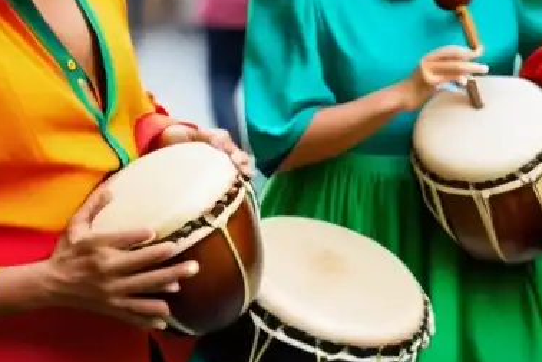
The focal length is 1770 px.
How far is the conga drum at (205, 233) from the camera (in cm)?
253.5
